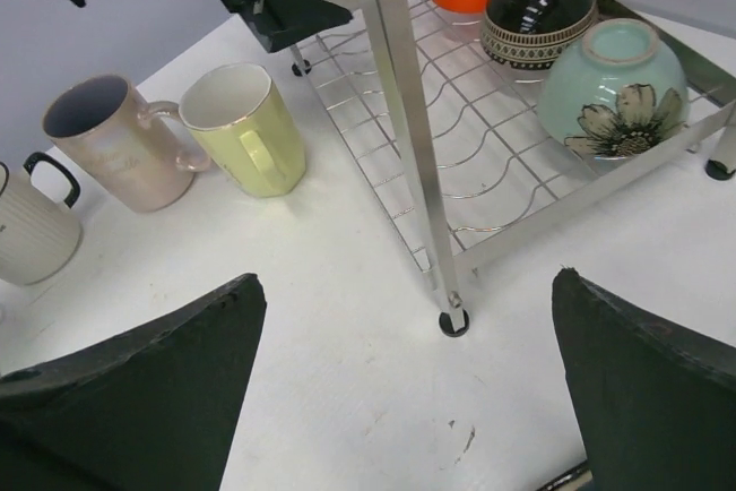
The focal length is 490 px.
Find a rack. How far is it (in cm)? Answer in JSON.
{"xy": [485, 182], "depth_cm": 44.2}
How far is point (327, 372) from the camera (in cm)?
37.7
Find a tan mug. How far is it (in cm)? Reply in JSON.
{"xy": [102, 128], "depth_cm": 42.2}
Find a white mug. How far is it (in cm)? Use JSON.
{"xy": [2, 227], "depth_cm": 43.0}
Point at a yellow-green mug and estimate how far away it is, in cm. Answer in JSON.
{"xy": [261, 163], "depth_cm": 40.3}
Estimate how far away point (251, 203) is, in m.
0.49
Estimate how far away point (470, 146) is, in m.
0.47
